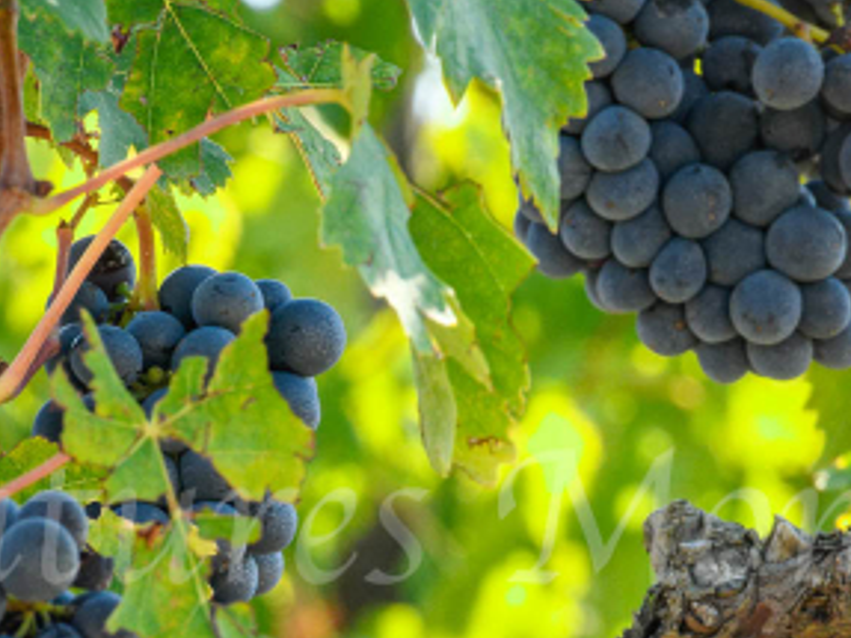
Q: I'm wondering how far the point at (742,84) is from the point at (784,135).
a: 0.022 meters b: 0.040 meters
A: a
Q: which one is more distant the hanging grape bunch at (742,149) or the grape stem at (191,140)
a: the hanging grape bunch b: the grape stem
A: a
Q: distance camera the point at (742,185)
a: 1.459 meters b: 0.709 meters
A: b
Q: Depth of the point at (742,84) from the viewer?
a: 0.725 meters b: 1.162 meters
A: a
